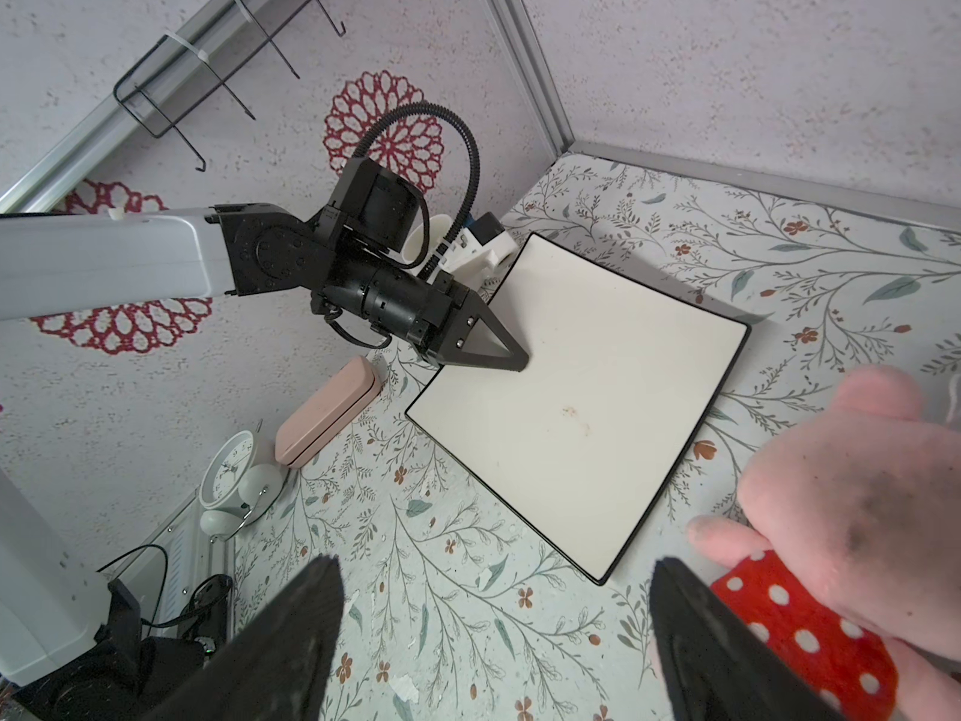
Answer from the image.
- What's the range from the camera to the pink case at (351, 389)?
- Around 53.8 cm.
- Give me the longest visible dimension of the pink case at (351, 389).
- Around 16.9 cm.
